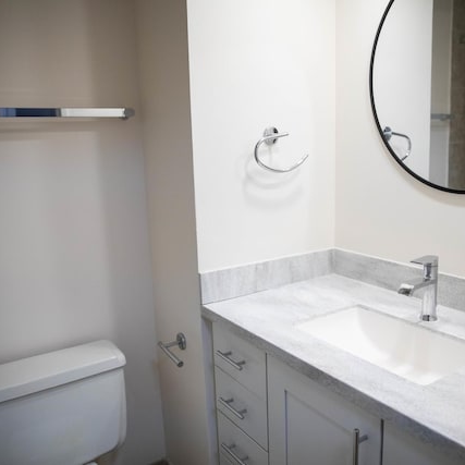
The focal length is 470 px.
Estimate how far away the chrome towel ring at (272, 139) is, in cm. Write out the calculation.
Endpoints: (264, 129), (301, 166)
True size ≈ 17.0 cm
Size in the image = √((301 − 264)² + (166 − 129)²) = 52 px
Distance = focal length × true size ÷ size in the image = 470 × 17.0 ÷ 52 = 153.7 cm
